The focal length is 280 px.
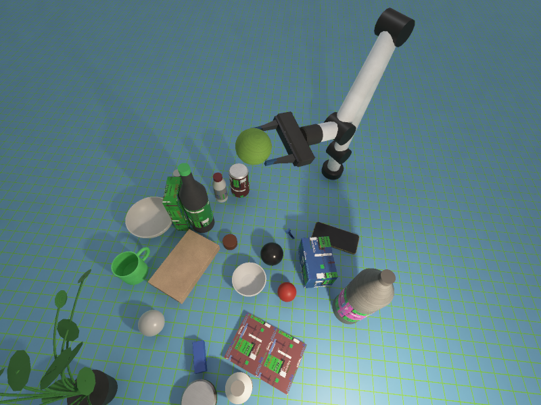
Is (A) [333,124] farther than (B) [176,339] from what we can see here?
No

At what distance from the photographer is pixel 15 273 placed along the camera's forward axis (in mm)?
855

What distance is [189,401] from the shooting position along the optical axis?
675 mm

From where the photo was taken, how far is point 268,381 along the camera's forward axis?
0.719 m

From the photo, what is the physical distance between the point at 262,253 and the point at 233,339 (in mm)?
247

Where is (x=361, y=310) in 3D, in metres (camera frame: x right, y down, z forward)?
(0.214, 0.256, 0.666)

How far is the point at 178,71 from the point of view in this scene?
140.1 centimetres

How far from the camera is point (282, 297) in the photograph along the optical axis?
0.804m

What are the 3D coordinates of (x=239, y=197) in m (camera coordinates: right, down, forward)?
(-0.111, -0.018, 1.018)

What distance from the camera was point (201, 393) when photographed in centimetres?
68.4

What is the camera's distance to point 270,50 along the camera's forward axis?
5.019 feet

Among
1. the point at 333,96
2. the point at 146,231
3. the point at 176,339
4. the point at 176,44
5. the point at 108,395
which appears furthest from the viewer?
the point at 176,44

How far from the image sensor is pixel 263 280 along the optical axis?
847mm

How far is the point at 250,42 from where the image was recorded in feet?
5.133

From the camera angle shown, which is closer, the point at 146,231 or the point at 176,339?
the point at 176,339

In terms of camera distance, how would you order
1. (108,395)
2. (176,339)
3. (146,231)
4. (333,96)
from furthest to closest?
(333,96) → (146,231) → (176,339) → (108,395)

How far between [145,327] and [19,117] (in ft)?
3.652

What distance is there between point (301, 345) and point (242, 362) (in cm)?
16.4

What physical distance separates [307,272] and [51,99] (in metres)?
1.349

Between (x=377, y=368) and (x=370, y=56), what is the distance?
80.4 cm

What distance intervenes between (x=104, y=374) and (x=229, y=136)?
34.90 inches

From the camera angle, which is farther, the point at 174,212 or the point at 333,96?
the point at 333,96

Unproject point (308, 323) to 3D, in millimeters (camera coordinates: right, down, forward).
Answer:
(107, 347, 809)
